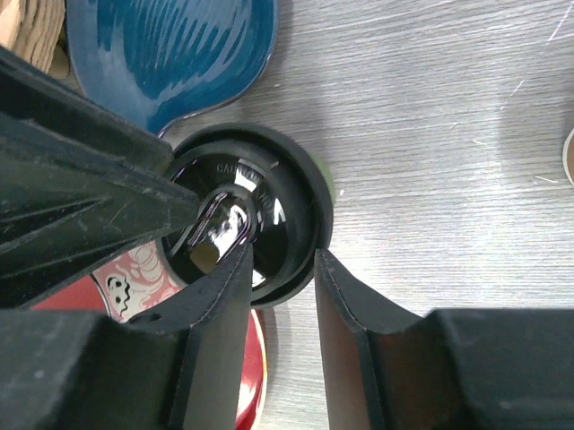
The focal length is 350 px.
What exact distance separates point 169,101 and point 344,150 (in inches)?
5.24

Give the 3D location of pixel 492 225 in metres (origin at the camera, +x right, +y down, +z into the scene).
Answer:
(0.138, 0.007, 0.236)

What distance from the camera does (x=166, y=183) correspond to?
12.6 centimetres

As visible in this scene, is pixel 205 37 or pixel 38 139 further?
pixel 205 37

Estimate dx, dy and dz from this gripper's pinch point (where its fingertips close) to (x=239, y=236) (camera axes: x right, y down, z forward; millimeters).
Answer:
(-18, -9, 1)

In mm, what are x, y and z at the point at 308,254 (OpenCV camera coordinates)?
(8, 17, 152)

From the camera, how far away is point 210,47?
249 millimetres

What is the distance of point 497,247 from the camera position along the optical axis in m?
0.238

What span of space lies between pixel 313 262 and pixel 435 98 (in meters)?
0.152

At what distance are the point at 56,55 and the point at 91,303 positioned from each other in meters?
0.208

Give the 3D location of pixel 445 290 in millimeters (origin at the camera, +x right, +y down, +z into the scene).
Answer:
(113, 55, 253)

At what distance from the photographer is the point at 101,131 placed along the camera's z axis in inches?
5.23

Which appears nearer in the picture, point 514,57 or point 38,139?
point 38,139

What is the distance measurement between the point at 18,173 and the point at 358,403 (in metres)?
0.101

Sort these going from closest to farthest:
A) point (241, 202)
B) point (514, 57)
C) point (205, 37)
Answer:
1. point (241, 202)
2. point (514, 57)
3. point (205, 37)

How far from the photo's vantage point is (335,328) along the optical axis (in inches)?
3.39

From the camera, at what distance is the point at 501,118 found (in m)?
0.222

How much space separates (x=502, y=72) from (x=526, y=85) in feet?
0.053

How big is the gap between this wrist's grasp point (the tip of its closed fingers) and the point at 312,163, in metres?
0.042

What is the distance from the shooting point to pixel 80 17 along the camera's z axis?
10.05 inches

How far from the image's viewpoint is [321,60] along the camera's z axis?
0.244 meters

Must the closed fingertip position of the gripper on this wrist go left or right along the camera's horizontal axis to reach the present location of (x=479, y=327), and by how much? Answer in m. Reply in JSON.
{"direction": "right", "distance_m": 0.021}

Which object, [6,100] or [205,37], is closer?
[6,100]

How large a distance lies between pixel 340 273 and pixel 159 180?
70 millimetres

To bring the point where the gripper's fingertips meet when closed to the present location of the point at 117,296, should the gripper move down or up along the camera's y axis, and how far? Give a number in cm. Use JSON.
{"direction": "down", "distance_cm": 2.6}

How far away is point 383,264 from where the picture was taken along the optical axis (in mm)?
261

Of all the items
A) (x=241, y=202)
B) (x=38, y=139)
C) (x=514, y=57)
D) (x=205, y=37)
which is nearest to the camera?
(x=38, y=139)
